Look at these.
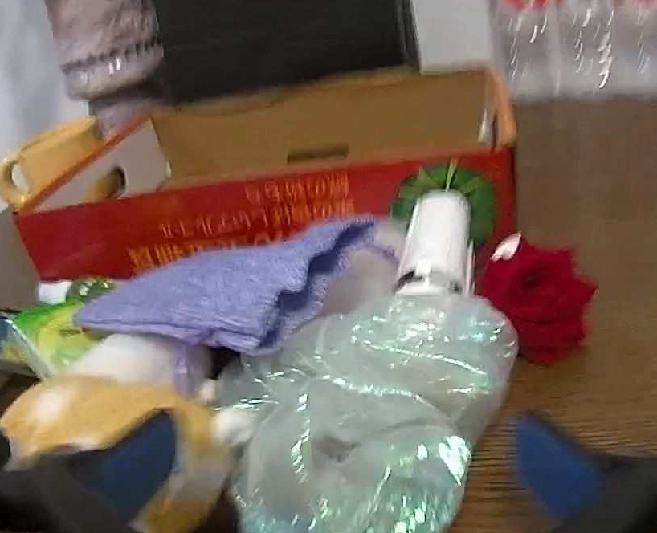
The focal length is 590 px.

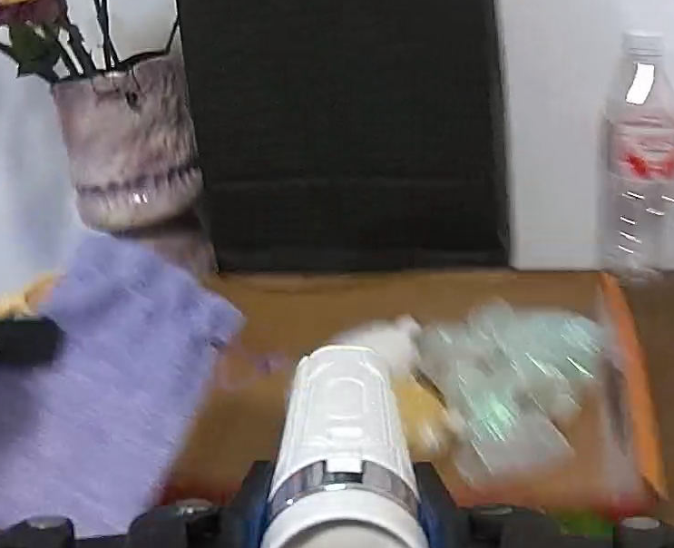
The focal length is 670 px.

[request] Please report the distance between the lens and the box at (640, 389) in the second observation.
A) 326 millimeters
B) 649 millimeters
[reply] A
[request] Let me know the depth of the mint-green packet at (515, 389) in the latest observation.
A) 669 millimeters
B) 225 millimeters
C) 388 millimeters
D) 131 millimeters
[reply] C
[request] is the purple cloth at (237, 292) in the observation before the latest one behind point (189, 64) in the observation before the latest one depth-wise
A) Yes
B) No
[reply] B
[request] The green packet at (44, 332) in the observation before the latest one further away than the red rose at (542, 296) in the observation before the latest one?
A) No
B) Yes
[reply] B
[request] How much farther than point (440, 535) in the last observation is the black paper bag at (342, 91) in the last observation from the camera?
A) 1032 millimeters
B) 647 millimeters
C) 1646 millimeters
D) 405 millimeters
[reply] D
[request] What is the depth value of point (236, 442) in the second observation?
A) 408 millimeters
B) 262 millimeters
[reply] A
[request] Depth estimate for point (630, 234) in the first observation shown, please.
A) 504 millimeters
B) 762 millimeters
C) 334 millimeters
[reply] C
